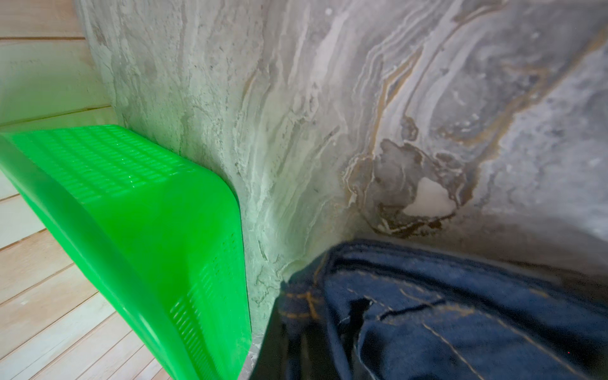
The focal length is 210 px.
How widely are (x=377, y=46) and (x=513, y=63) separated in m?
0.04

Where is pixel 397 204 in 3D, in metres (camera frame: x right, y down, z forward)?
(0.055, 0.009, 0.109)

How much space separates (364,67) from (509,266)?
10.3 centimetres

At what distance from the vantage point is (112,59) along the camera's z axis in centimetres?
19.6

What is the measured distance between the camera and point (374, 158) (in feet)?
0.35

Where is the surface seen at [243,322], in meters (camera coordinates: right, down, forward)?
(-0.057, 0.162, 0.269)

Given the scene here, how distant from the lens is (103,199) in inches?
4.76

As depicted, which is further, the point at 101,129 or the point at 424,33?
the point at 101,129

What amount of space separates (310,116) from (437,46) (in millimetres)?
58

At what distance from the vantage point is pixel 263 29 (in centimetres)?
10.6

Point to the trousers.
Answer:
(461, 313)

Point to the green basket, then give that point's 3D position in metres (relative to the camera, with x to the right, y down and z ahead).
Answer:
(148,214), at (-0.083, 0.015, 0.126)

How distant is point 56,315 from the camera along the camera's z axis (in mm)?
310

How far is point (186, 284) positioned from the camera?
130 mm

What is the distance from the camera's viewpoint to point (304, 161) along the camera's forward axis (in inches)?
5.09

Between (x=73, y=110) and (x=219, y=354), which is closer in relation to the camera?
(x=219, y=354)

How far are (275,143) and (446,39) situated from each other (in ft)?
0.30

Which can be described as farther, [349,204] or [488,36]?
[349,204]

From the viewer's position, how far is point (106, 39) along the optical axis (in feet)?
0.61
